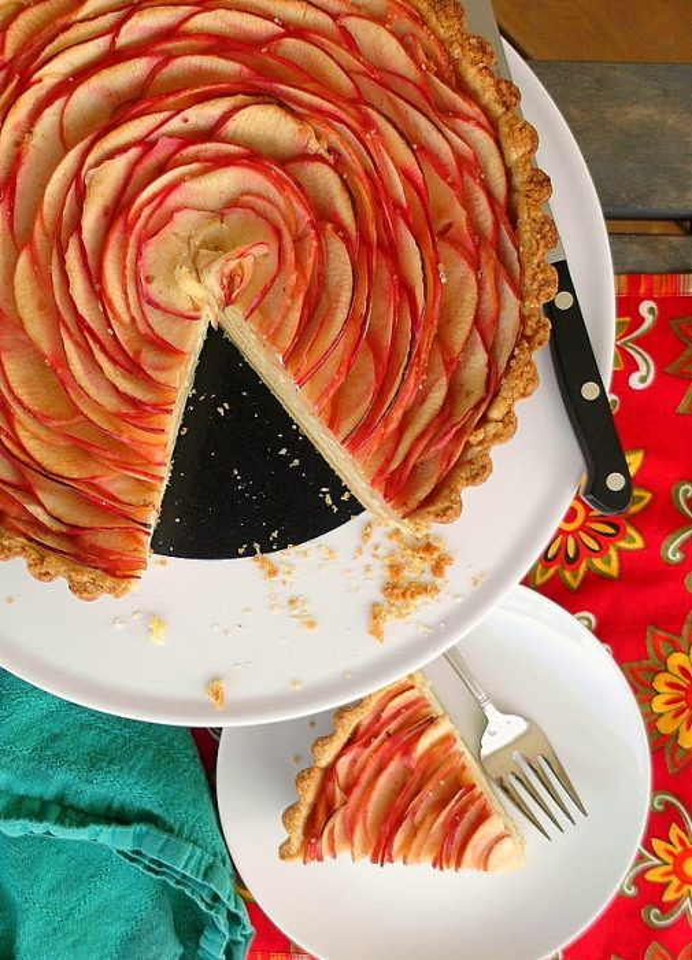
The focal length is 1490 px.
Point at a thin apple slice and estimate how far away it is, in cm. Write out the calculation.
Location: (354, 395)
Opposite edges: (337, 438), (370, 350)
Apparent span = sqrt((370 - 337)^2 + (438 - 350)^2) = 94 px
Physical span ≈ 3.8 cm
Depth = focal length * physical span / apparent span = 1490 * 3.8 / 94 = 60.2 cm
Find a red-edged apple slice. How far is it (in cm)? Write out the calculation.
Location: (195, 69)
Opposite edges: (151, 80), (251, 70)
Apparent span = sqrt((251 - 151)^2 + (80 - 70)^2) = 100 px
Physical span ≈ 4.0 cm
Depth = focal length * physical span / apparent span = 1490 * 4.0 / 100 = 59.6 cm
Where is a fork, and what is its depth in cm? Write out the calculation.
Location: (518, 756)
Opposite edges: (447, 650), (562, 831)
Apparent span = sqrt((562 - 447)^2 + (831 - 650)^2) = 214 px
Physical span ≈ 10.4 cm
Depth = focal length * physical span / apparent span = 1490 * 10.4 / 214 = 72.4 cm
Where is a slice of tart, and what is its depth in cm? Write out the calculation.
Location: (398, 792)
Opposite edges: (304, 770), (521, 838)
Apparent span = sqrt((521 - 304)^2 + (838 - 770)^2) = 227 px
Physical span ≈ 10.8 cm
Depth = focal length * physical span / apparent span = 1490 * 10.8 / 227 = 70.9 cm
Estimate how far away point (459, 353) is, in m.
0.599
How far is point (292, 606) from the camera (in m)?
0.631
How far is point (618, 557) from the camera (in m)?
0.731
